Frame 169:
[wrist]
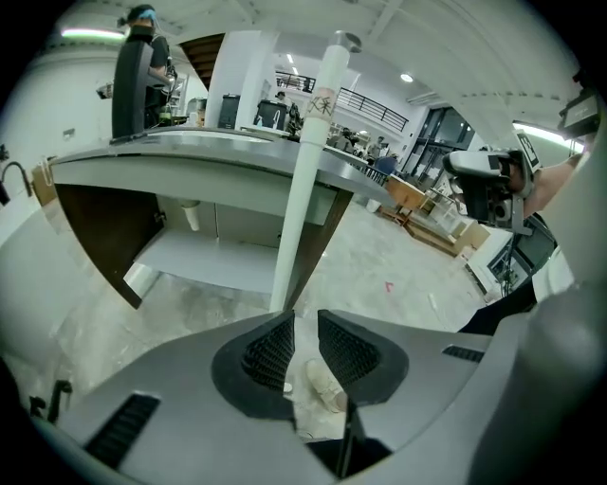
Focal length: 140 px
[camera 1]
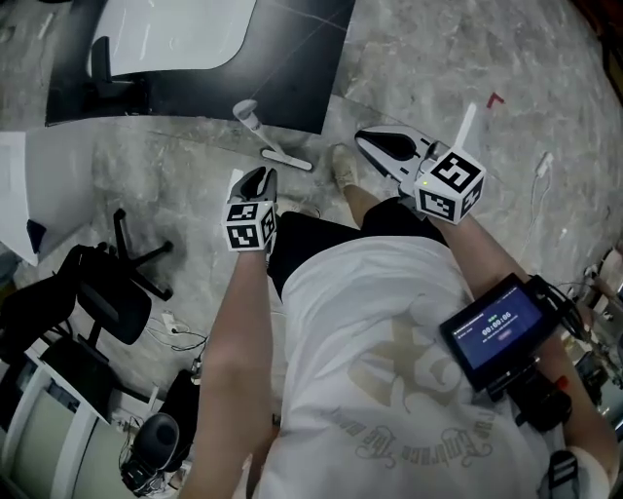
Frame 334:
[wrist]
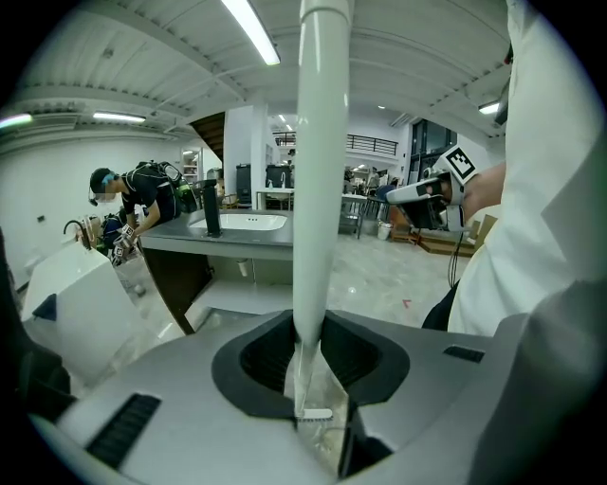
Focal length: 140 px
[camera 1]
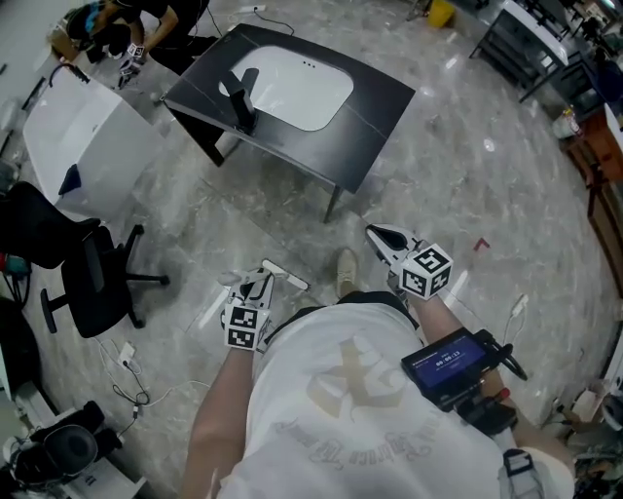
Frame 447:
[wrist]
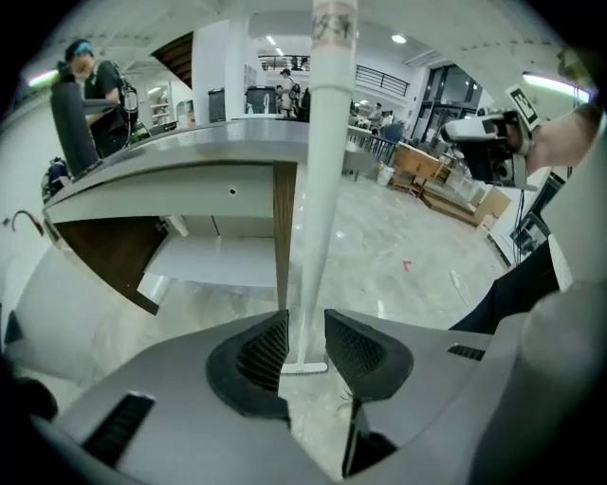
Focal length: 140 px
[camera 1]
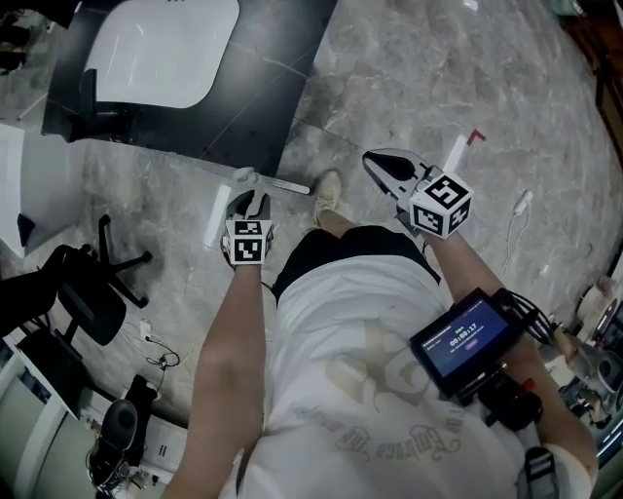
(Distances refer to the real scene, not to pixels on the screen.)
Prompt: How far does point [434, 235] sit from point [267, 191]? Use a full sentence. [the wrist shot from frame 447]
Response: The distance separating point [267, 191] and point [434, 235] is roughly 208.2 centimetres.

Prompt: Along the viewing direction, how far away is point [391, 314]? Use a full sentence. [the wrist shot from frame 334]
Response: Measured from the camera, point [391, 314] is 101.8 centimetres away.

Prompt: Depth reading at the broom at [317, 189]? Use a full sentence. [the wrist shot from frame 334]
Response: The broom at [317, 189] appears at a camera distance of 5.8 centimetres.

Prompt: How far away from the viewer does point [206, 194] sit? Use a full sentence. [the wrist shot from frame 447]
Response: The distance from the camera to point [206, 194] is 11.3 centimetres.

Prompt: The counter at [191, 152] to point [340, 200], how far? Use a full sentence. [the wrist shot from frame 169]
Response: The distance from the counter at [191, 152] to point [340, 200] is 17.5 centimetres.

